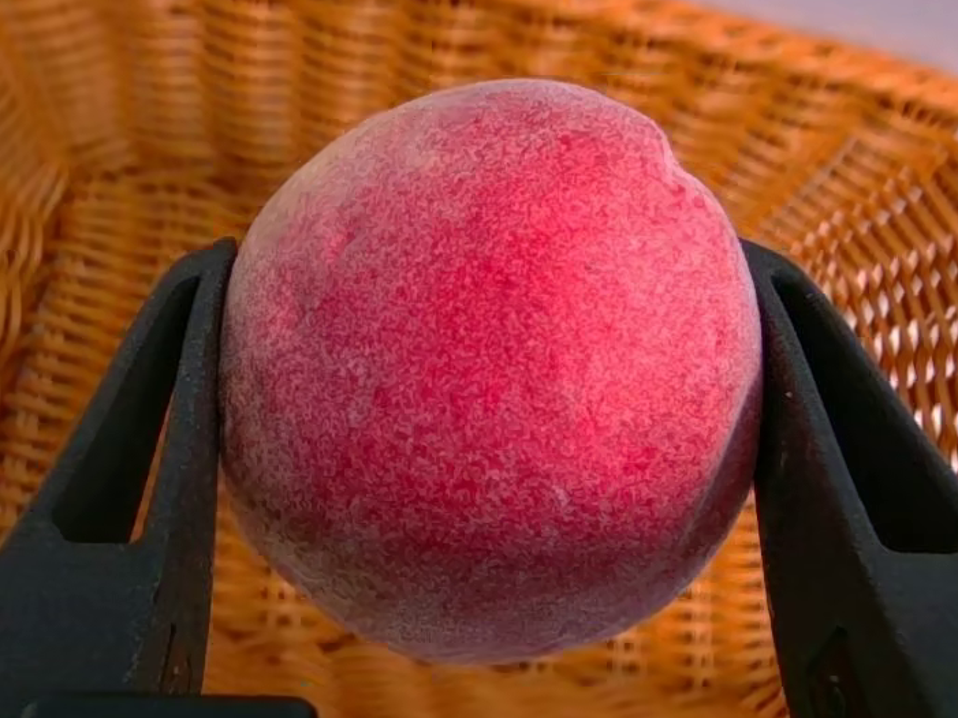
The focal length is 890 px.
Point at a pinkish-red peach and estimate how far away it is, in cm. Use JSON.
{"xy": [494, 309], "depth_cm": 9.1}
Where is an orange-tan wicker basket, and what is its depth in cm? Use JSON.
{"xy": [93, 33], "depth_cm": 21.5}
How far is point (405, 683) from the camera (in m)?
0.22
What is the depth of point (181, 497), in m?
0.09
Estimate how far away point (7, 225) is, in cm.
22.8
